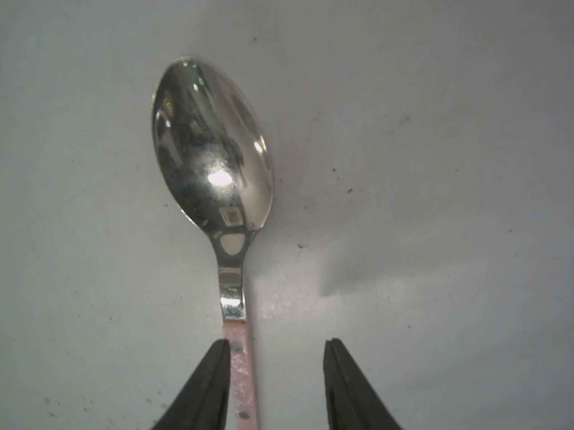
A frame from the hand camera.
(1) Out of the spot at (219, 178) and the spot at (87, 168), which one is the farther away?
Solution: spot at (87, 168)
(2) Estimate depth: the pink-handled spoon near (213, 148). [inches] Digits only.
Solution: 3.1
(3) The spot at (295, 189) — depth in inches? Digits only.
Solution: 3.9
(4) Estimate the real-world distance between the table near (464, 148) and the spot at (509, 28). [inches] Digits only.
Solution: 1.3
